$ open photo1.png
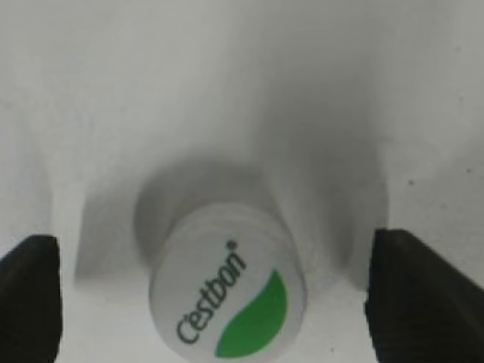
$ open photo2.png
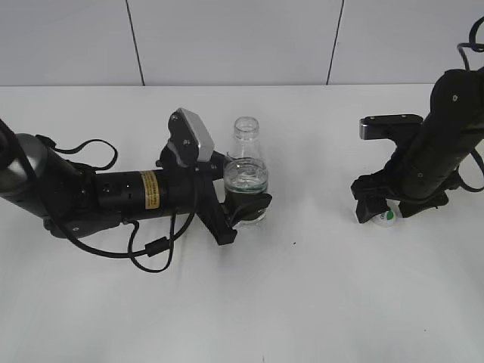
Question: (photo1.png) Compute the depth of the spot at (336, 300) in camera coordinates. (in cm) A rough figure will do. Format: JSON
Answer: {"answer_cm": 13}

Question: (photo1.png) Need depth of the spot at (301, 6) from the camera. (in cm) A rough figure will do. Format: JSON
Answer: {"answer_cm": 11}

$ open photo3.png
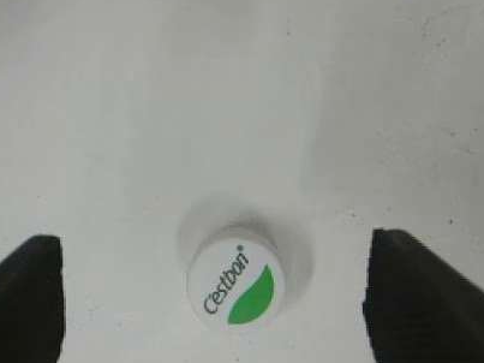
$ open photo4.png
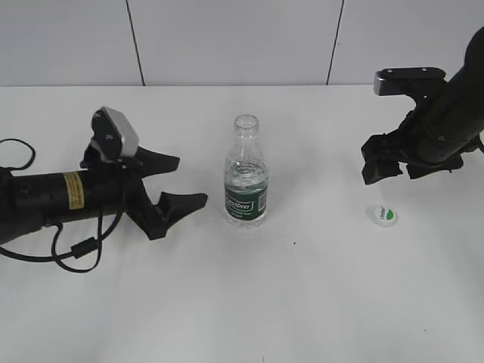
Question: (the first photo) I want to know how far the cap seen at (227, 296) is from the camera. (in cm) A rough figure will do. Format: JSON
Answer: {"answer_cm": 11}

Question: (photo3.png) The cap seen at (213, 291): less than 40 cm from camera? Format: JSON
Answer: {"answer": true}

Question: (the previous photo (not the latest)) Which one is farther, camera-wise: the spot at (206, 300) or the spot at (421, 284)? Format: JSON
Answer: {"answer": "spot at (206, 300)"}

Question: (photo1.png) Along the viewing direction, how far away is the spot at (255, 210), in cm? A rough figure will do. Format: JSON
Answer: {"answer_cm": 11}

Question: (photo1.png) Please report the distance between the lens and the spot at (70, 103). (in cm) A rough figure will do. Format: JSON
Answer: {"answer_cm": 12}

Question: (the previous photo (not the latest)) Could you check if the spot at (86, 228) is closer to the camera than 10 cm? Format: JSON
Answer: {"answer": false}

